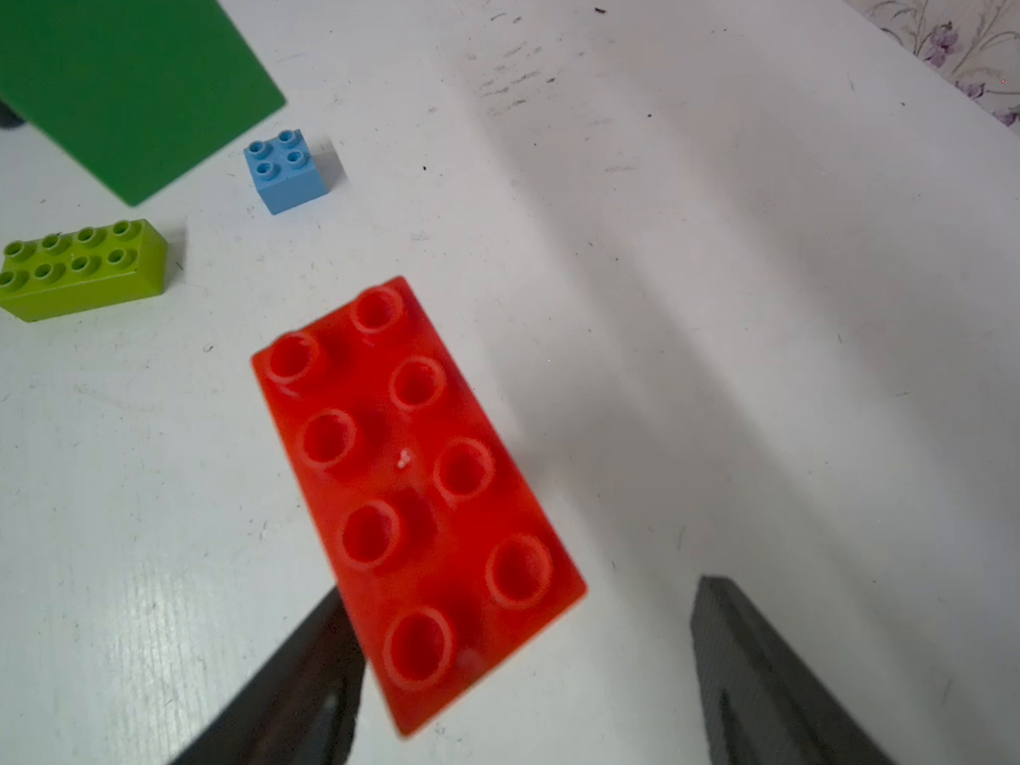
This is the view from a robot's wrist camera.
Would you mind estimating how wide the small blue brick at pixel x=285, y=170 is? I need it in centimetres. 3 cm
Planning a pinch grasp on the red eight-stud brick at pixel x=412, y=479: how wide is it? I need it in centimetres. 3 cm
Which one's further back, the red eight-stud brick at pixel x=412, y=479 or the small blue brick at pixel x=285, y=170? the small blue brick
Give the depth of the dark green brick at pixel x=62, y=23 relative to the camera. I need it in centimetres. 7 cm
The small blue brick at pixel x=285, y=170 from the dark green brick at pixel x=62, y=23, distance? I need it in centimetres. 22 cm
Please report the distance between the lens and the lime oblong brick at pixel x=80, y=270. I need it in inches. 9 in
